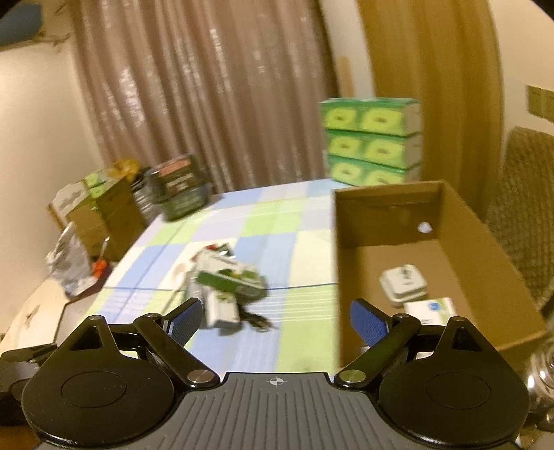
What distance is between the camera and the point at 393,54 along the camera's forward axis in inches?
21.33

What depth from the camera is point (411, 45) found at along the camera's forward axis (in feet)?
1.678

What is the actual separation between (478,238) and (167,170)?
755mm

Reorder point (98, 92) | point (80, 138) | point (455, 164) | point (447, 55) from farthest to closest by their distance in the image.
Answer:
point (80, 138)
point (98, 92)
point (455, 164)
point (447, 55)

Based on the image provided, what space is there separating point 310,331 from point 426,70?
30.17 inches

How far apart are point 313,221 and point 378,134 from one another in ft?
0.883

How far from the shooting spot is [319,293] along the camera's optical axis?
42.6cm

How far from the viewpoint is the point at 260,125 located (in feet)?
4.976

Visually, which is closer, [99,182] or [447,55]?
[447,55]

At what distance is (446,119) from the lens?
0.618 m

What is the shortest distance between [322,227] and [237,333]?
0.309 m

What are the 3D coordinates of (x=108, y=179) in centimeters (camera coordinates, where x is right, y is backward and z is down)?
(-101.5, -132.6, -36.8)

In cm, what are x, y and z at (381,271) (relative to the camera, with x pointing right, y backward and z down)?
(18.5, -42.5, 5.6)

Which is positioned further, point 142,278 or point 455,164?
point 455,164

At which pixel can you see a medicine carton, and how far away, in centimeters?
(429, 310), 30.4 centimeters

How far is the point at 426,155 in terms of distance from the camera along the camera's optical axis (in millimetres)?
693

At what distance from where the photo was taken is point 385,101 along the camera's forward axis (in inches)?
19.51

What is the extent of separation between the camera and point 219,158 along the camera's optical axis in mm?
1595
